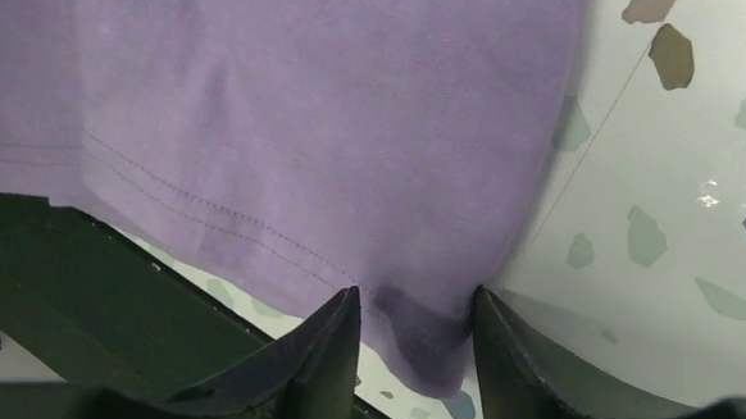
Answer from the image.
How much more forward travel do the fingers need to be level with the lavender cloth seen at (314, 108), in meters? 0.043 m.
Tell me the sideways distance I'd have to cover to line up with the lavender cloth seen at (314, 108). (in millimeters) Left 30 mm.
